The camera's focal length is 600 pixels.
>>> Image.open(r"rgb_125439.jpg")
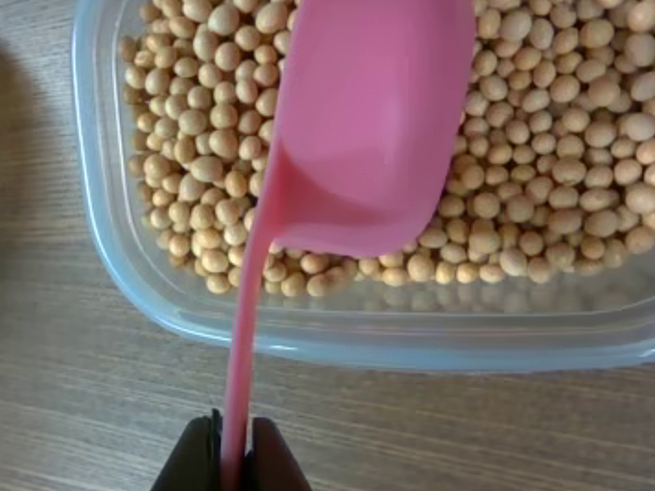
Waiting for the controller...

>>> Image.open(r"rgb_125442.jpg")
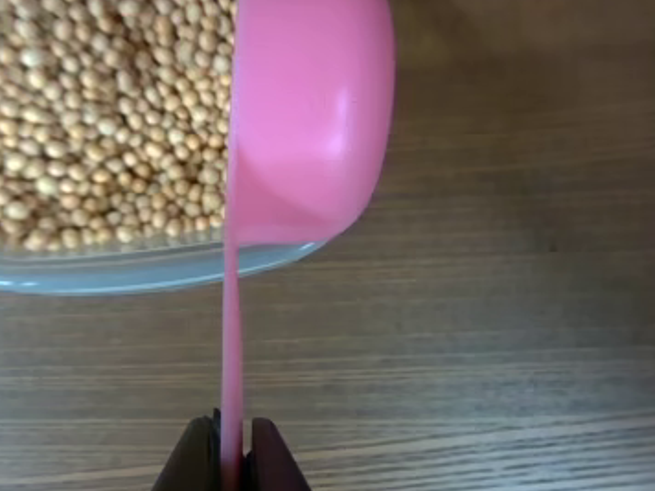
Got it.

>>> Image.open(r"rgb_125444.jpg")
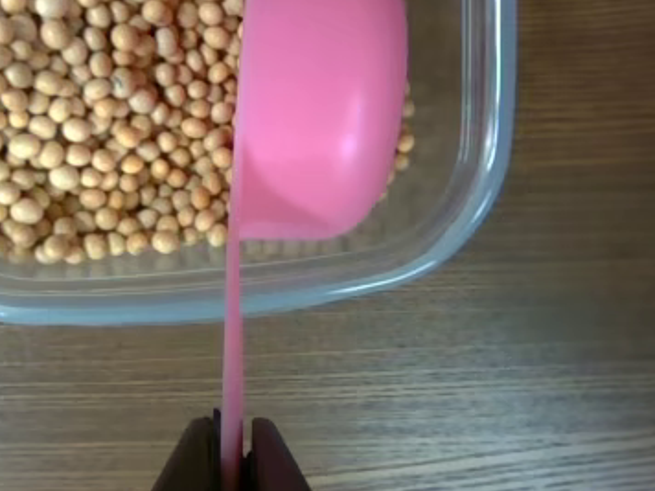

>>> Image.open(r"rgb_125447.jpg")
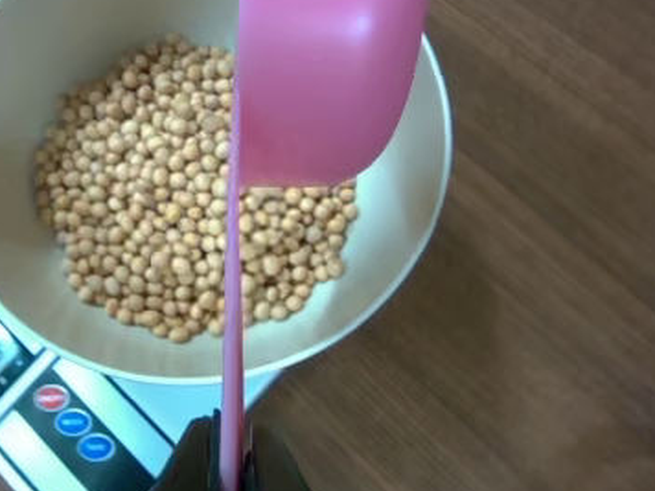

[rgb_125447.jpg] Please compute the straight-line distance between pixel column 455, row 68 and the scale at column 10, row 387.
0.266 m.
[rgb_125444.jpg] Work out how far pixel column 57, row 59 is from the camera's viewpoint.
0.146 m.
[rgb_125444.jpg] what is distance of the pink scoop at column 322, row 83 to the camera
0.113 m.
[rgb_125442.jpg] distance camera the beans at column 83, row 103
0.202 m.
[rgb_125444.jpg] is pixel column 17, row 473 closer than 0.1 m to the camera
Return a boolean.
False
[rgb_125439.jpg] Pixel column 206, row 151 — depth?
0.155 m.
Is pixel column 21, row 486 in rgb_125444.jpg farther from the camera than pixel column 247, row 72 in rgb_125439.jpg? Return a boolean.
True
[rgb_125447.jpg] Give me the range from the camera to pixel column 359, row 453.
0.268 m.
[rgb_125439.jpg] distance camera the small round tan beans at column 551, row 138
0.158 m.
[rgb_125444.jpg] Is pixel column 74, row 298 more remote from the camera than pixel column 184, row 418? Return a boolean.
False
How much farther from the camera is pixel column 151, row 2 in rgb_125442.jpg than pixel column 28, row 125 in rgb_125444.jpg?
0.060 m.
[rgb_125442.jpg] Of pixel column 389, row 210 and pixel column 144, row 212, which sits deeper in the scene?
Pixel column 389, row 210.
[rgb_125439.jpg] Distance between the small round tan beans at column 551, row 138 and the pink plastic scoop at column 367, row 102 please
0.065 m.
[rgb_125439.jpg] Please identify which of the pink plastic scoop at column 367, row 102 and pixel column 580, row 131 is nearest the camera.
The pink plastic scoop at column 367, row 102.
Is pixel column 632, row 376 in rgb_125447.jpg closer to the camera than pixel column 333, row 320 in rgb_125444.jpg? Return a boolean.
False
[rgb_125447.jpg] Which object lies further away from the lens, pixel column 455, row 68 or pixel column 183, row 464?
Pixel column 455, row 68.
